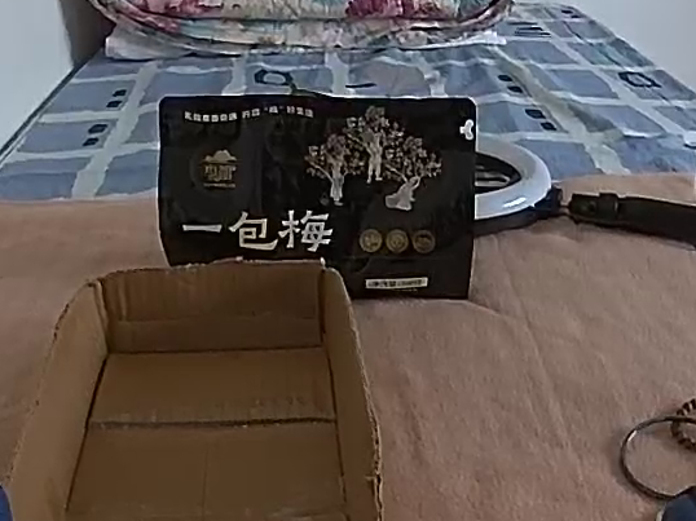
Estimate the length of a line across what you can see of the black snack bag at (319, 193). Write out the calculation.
Actual span ≈ 23.2 cm
Edges: (159, 188), (472, 199)
Apparent span = √((472 − 159)² + (199 − 188)²) = 313 px
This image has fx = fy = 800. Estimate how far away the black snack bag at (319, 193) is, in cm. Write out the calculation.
Distance from the camera = focal length × actual span / apparent span = 800 × 23.2 / 313 = 59.3 cm
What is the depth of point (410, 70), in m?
1.20
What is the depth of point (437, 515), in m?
0.41
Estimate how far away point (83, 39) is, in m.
1.37
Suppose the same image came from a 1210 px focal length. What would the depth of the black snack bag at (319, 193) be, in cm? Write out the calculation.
Distance from the camera = focal length × actual span / apparent span = 1210 × 23.2 / 313 = 89.7 cm
